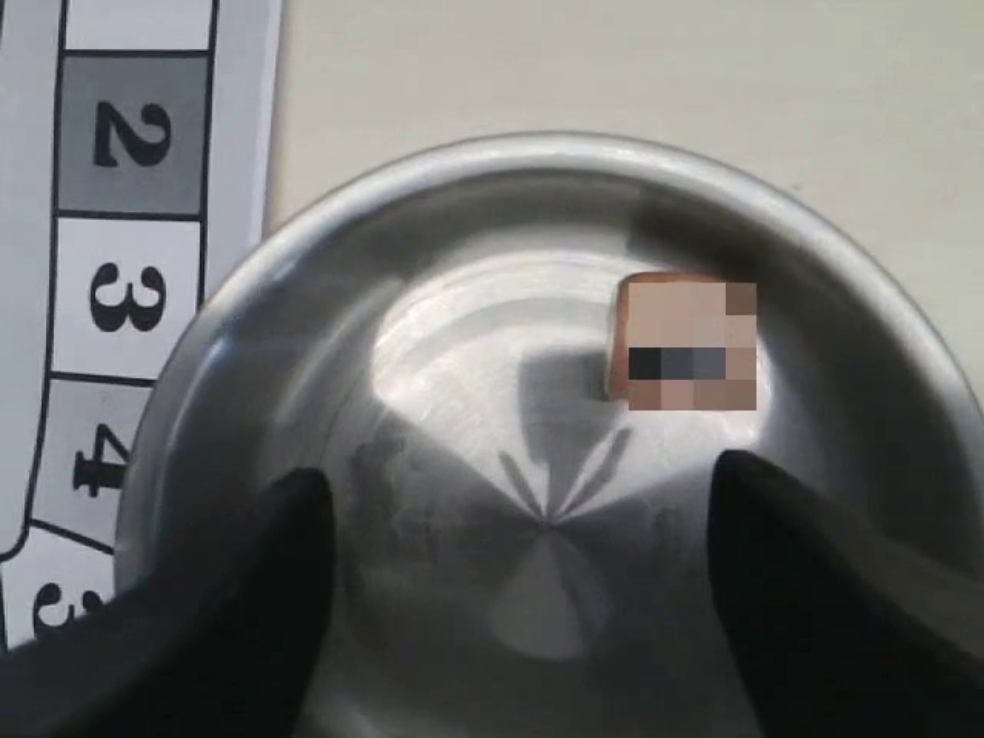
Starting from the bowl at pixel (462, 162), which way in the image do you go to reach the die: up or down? down
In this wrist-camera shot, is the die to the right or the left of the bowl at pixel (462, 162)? right
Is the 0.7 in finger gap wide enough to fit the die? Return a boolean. false
